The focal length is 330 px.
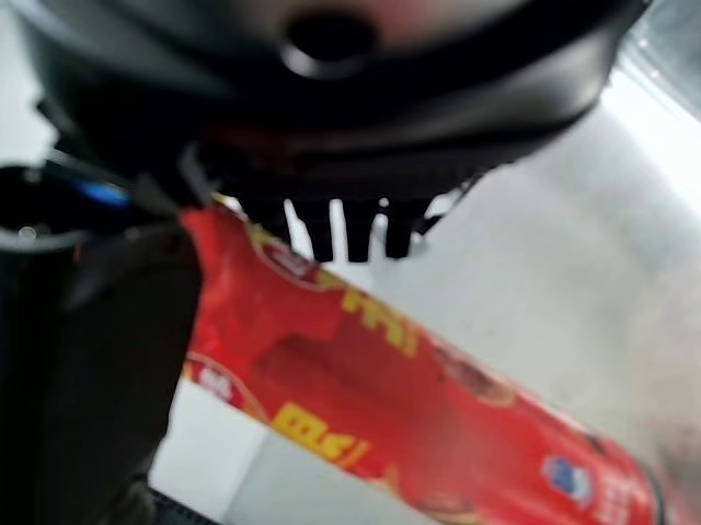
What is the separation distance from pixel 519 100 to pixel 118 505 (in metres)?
0.12

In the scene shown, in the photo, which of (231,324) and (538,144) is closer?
(538,144)

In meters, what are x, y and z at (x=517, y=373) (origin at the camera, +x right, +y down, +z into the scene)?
(0.115, 0.068, 0.226)

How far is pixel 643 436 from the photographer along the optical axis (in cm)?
14.0

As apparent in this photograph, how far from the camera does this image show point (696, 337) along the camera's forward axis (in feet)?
0.46

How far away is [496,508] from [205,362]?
107mm

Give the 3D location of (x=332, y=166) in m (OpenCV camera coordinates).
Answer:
(-0.003, -0.021, 0.063)

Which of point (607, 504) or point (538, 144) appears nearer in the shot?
point (538, 144)

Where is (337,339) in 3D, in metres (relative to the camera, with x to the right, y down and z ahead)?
(-0.004, 0.023, 0.115)

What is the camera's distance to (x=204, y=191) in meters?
0.07

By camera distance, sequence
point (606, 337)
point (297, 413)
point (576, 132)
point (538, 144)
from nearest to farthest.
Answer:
1. point (538, 144)
2. point (297, 413)
3. point (606, 337)
4. point (576, 132)

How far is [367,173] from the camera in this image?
0.07 metres

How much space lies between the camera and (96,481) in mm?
70

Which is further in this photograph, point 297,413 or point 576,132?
point 576,132

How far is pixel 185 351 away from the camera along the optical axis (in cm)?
7.8

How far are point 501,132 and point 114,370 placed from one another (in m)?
0.09

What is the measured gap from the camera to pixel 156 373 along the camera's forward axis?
74mm

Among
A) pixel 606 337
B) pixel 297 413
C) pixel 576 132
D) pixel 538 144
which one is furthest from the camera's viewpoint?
pixel 576 132

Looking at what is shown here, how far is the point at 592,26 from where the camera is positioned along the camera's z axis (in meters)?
0.05

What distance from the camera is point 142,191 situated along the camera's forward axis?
62mm

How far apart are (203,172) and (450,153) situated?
0.158 ft

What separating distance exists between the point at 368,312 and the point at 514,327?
0.18m

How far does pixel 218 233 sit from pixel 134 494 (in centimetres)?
7.8
